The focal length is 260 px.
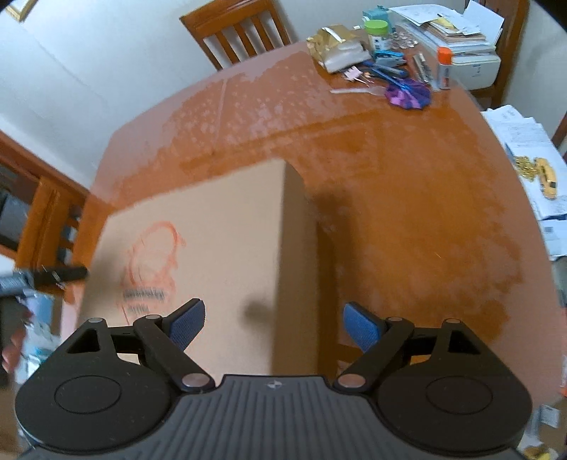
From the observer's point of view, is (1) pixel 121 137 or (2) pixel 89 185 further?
(2) pixel 89 185

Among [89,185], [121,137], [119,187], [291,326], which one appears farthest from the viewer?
[89,185]

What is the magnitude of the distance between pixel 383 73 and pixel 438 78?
97 mm

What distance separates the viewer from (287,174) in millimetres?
239

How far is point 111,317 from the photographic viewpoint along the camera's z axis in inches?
10.03

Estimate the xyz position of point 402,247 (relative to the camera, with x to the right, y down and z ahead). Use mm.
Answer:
(143, 5, 275)

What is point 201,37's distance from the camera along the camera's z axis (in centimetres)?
77.9

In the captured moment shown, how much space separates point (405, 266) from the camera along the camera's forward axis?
0.267m

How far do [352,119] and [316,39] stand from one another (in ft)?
0.789

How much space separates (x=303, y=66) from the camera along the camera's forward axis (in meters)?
0.462

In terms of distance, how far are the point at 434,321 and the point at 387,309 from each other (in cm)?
5.5

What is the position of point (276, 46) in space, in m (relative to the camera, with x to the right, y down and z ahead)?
(0.000, -0.834, 0.896)

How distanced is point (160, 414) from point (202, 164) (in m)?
0.456

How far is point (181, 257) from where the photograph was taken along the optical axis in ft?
0.807

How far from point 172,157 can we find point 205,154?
9.3 centimetres

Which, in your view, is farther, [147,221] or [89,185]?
[89,185]

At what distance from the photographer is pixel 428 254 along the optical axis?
0.261 metres

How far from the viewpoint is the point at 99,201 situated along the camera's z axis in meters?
0.568

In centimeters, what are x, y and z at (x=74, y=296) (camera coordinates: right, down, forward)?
(-47.5, 12.6, 48.2)

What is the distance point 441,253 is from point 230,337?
236mm

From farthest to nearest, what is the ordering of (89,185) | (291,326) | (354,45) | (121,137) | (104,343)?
(89,185), (121,137), (354,45), (291,326), (104,343)

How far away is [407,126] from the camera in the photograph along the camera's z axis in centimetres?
32.6

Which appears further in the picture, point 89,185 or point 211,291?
point 89,185
